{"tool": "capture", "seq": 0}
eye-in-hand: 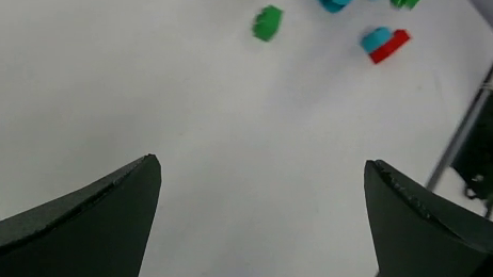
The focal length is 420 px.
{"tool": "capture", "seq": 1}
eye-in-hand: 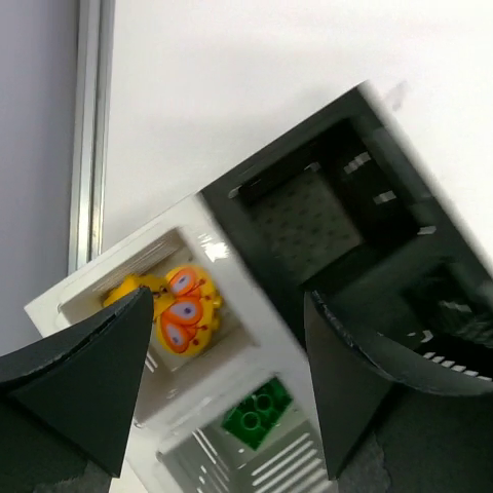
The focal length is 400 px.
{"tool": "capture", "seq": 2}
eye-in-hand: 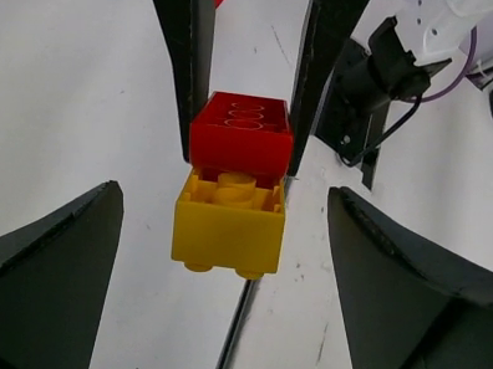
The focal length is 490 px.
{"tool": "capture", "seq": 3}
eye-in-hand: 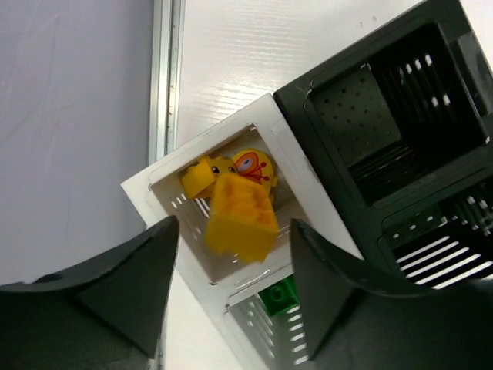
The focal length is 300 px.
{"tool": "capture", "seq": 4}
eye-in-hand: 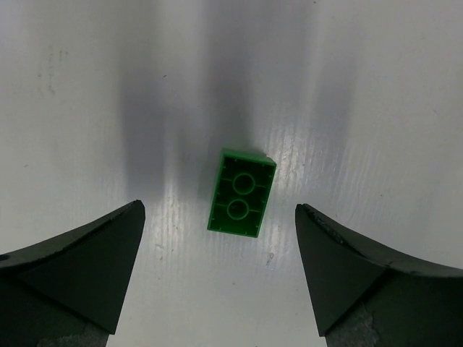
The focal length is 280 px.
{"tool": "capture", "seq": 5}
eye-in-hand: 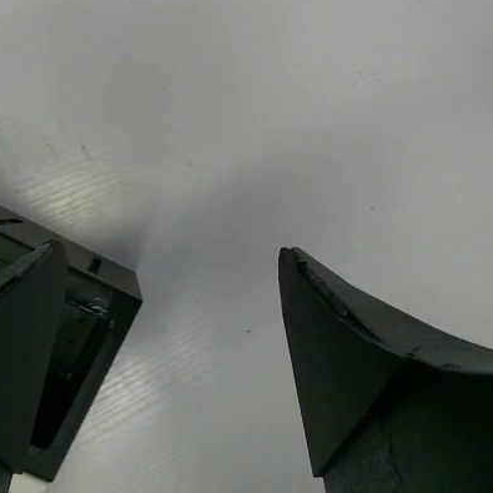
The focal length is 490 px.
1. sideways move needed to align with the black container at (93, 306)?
Left by 47 millimeters.
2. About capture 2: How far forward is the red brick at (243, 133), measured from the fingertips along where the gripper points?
~14 millimeters.
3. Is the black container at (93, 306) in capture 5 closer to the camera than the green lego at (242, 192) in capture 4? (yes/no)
No.
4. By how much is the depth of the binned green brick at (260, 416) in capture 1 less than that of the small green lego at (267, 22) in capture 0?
212 millimeters.
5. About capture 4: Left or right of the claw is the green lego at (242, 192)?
Right.
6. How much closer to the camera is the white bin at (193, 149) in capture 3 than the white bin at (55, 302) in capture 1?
28 millimeters.
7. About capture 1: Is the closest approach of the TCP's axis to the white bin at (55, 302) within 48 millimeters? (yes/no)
No.
